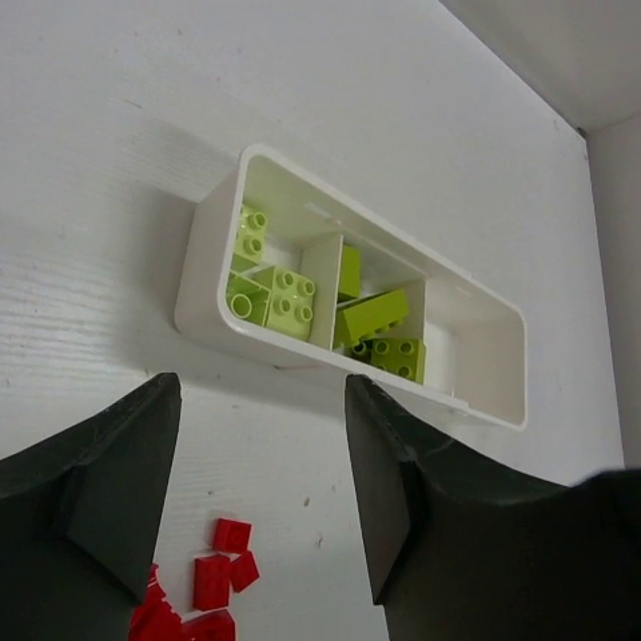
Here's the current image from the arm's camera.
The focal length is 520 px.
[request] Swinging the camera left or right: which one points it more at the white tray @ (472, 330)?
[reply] right
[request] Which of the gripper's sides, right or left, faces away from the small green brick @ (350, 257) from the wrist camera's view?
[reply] left
